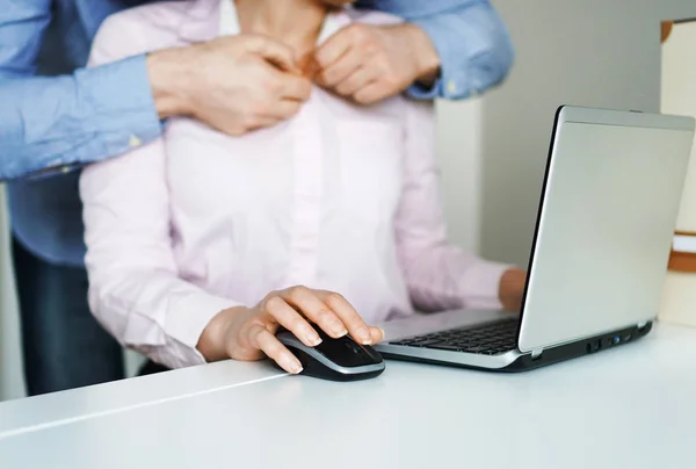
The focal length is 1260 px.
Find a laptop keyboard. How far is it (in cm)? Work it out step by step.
Position in the image: (470, 339)
Edge pixels: (391, 344), (516, 334)
Size in the image = √((516 - 391)² + (344 - 334)²) = 125 px
True size ≈ 10.9 cm
Depth = focal length · true size / size in the image = 1260 · 10.9 / 125 = 109.9 cm
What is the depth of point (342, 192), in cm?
141.6
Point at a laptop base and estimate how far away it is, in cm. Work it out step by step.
Position in the image: (544, 356)
Edge pixels: (386, 359), (651, 329)
Size in the image = √((651 - 386)² + (359 - 329)²) = 267 px
True size ≈ 22.5 cm
Depth = focal length · true size / size in the image = 1260 · 22.5 / 267 = 106.2 cm
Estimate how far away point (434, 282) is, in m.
1.498
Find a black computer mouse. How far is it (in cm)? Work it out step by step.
Position in the image: (334, 358)
Edge pixels: (276, 336), (383, 368)
Size in the image = √((383 - 276)² + (368 - 336)²) = 112 px
True size ≈ 8.9 cm
Depth = focal length · true size / size in the image = 1260 · 8.9 / 112 = 100.1 cm
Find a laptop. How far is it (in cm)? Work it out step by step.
Position in the image: (575, 250)
Edge pixels: (476, 368), (689, 117)
Size in the image = √((689 - 476)² + (368 - 117)²) = 329 px
True size ≈ 27.1 cm
Depth = focal length · true size / size in the image = 1260 · 27.1 / 329 = 103.8 cm
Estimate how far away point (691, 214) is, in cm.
122.2
